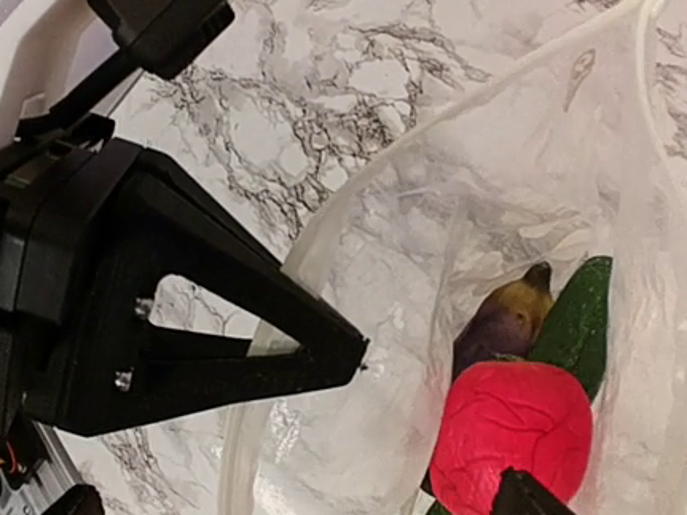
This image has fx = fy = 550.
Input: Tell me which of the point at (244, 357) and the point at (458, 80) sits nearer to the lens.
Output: the point at (244, 357)
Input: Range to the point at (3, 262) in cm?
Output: 7.9 cm
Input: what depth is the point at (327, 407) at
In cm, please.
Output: 39.2 cm
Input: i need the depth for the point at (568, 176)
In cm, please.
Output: 37.3 cm
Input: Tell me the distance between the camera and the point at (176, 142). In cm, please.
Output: 52.4 cm
